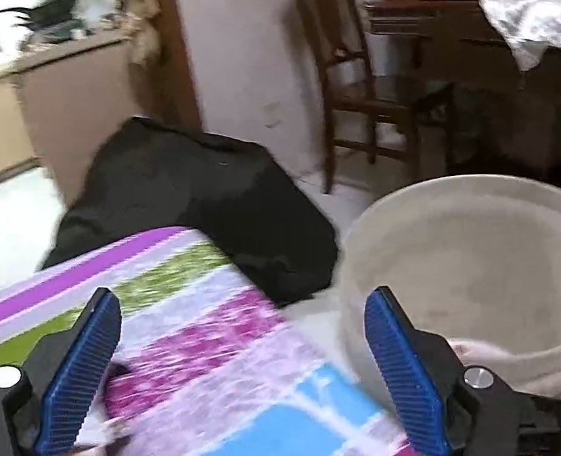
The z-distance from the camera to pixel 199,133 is 145 cm.
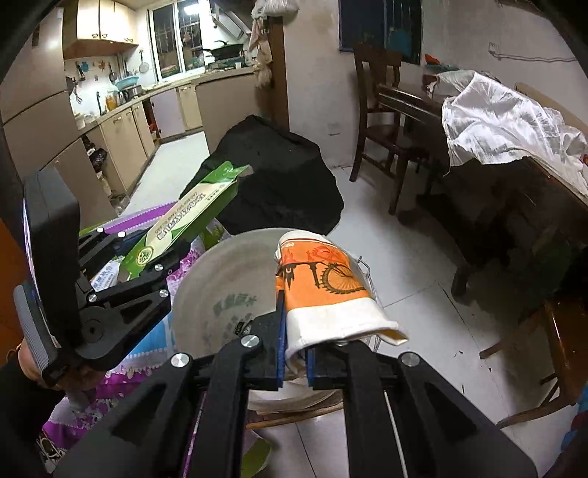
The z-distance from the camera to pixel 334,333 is 8 cm.
